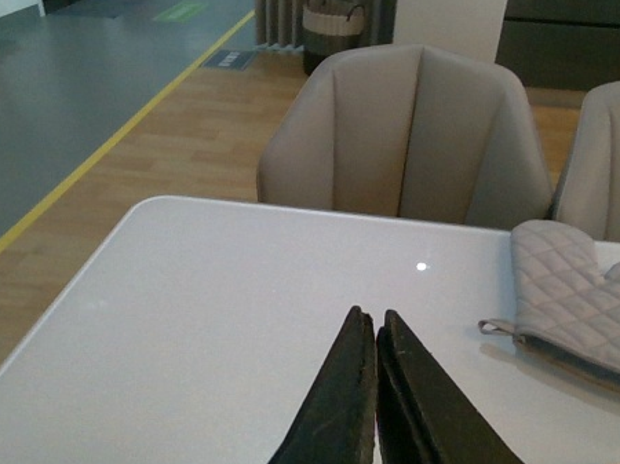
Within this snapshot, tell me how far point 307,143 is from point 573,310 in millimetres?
439

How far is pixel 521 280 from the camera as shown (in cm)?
61.4

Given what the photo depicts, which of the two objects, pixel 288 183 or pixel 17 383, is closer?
pixel 17 383

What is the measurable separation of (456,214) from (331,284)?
292 mm

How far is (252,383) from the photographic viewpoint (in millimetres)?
525

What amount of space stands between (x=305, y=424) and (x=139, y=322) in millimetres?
558

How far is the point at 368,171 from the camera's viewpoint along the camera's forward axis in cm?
85.2

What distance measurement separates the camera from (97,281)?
0.652 meters

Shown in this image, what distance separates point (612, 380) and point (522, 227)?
0.861 ft

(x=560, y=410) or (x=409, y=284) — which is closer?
(x=560, y=410)

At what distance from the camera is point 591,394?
508 millimetres

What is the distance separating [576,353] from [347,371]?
0.496 meters

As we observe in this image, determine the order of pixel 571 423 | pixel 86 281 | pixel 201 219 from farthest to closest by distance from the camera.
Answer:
pixel 201 219
pixel 86 281
pixel 571 423

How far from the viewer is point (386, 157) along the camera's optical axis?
2.767ft

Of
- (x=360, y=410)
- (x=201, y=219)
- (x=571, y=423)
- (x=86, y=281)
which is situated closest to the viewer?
(x=360, y=410)

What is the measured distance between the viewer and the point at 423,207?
862mm

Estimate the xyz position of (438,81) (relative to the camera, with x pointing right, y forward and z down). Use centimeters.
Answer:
(19.1, 80.2, -22.3)

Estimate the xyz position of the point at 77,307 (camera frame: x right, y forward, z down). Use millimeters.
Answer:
(-255, 612, 83)

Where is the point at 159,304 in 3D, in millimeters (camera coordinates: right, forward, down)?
(-168, 619, 81)

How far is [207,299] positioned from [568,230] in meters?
0.474

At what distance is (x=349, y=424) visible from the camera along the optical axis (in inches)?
2.75

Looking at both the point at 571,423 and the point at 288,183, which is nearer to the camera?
the point at 571,423

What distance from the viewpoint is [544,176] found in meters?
0.783
